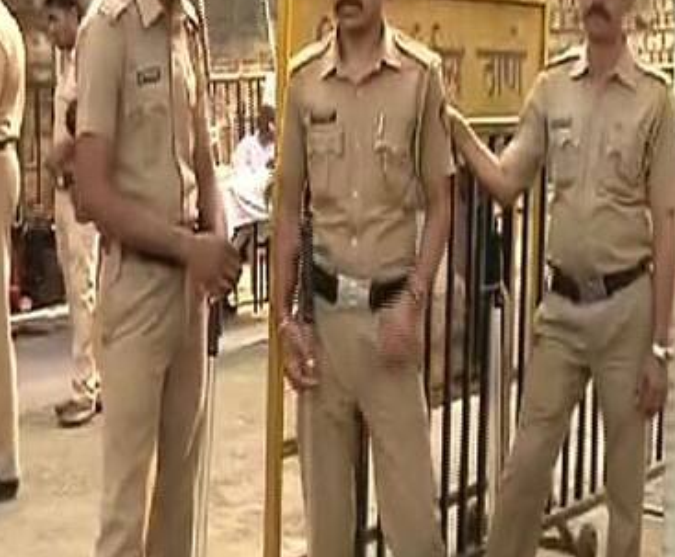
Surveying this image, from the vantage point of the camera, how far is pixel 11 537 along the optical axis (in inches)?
255

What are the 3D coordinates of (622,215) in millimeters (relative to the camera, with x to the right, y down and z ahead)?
(758, -167, 4925)

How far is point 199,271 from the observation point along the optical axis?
14.2 ft

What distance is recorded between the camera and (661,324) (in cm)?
493

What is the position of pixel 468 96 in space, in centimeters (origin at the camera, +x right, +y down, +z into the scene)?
(38, -53, 538)

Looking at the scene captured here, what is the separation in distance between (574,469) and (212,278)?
3.03 m

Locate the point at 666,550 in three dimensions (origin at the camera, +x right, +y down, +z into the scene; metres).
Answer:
(0.90, 0.74, 5.09)

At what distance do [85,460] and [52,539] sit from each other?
1.16m

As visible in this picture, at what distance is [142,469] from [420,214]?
91 centimetres

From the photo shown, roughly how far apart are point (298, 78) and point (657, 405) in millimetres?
1305

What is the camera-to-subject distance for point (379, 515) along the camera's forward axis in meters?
4.61

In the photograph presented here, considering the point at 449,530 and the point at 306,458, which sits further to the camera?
the point at 449,530

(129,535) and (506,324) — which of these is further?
(506,324)

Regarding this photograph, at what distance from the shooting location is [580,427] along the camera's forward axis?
666cm

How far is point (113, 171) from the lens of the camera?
4353 millimetres

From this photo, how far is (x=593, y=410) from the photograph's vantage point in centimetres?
589

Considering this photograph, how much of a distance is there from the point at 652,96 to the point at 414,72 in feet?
2.54

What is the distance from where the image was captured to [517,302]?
5942mm

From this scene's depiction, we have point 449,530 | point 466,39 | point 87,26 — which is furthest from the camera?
point 449,530

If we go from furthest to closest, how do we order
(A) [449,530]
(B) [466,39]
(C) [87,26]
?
(A) [449,530] → (B) [466,39] → (C) [87,26]

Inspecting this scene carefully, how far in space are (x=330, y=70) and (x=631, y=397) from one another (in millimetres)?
1219

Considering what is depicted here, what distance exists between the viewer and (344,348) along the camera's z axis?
14.6ft

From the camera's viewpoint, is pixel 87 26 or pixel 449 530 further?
pixel 449 530
